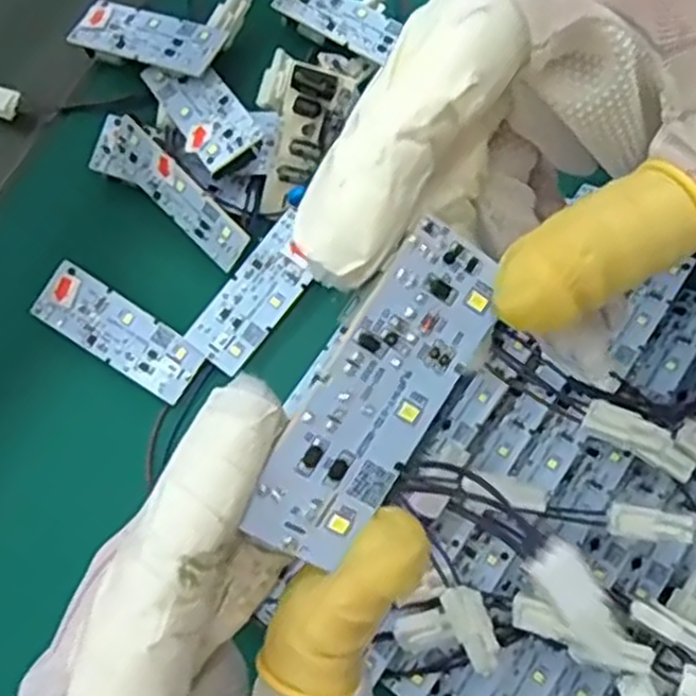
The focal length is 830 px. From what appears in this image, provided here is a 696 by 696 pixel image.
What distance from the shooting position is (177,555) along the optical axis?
133 millimetres

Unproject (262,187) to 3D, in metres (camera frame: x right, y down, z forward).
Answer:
(-0.034, -0.063, 0.325)

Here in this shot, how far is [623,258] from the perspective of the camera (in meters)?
0.146

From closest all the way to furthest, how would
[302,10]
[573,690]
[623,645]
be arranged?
1. [623,645]
2. [573,690]
3. [302,10]

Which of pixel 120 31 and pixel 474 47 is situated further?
pixel 120 31

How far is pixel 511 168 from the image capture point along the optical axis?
17.9cm

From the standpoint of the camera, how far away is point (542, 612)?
27.2 centimetres

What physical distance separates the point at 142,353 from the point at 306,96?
114mm

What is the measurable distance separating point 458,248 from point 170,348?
0.626 ft

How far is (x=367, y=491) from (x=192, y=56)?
0.218 metres

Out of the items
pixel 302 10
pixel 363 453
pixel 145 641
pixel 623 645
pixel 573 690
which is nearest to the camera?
pixel 145 641

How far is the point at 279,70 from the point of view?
1.092 feet

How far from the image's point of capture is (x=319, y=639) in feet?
0.489

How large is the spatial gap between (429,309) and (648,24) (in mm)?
64

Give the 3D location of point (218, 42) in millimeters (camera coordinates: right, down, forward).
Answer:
(-50, -117, 312)

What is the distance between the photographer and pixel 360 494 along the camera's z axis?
15.2 centimetres

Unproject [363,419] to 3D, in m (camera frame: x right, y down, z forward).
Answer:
(0.003, 0.013, 0.149)

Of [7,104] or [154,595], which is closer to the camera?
[154,595]

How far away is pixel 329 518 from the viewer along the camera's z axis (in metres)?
0.151

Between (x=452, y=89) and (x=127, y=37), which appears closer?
(x=452, y=89)

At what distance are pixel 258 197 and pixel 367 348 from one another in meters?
0.193

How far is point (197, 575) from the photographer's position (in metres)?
0.135
